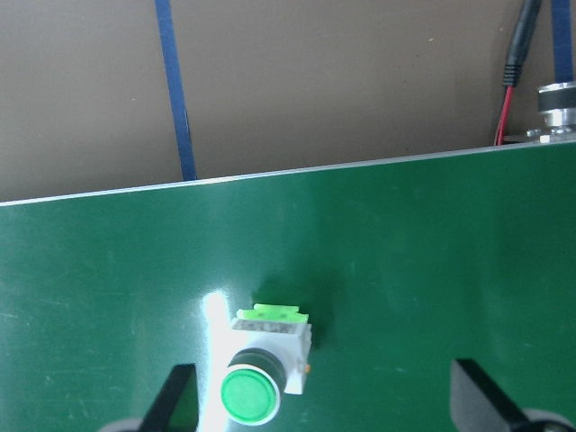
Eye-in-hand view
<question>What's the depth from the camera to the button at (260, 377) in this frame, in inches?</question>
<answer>Around 7.3 inches.</answer>
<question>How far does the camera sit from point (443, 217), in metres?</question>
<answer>Depth: 0.203 metres.</answer>
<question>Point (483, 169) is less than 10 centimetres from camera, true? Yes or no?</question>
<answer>No.</answer>
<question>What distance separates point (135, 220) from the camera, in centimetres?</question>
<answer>That's 23.0 centimetres.</answer>
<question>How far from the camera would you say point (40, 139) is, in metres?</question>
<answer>Roughly 0.310 metres.</answer>
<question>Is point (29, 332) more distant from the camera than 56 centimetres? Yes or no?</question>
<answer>No.</answer>
